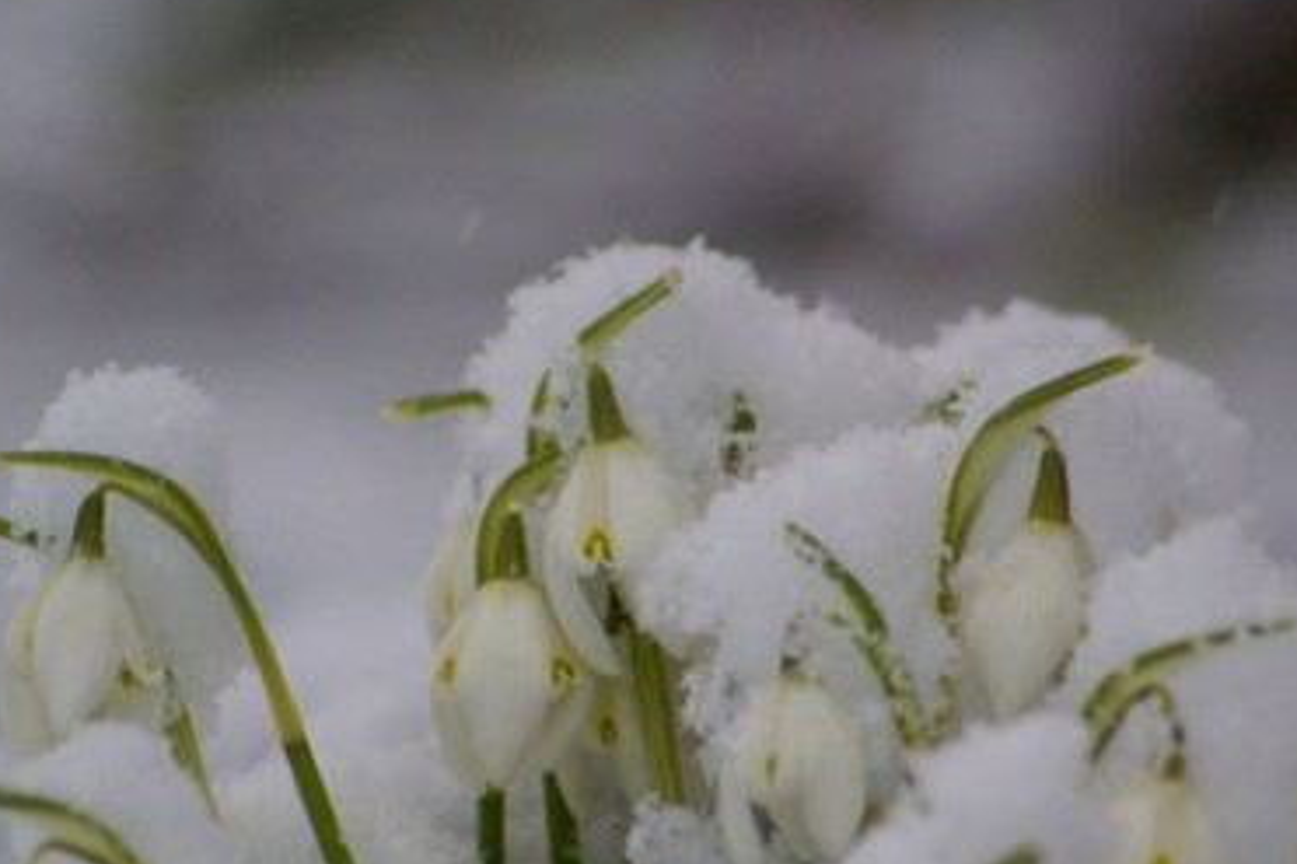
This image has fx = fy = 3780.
- I want to know how far the snowdrop flower seen at [606, 526] is from the camera.
- 31.8 cm
- How wide do my fingers need to spread to hold the snowdrop flower seen at [606, 526]?
- 1.1 cm
- Estimate the distance that separates the snowdrop flower seen at [606, 526] and the green flower stem seen at [291, 736].
- 3.2 cm
- How long is the snowdrop flower seen at [606, 526] physically?
- 2.5 cm
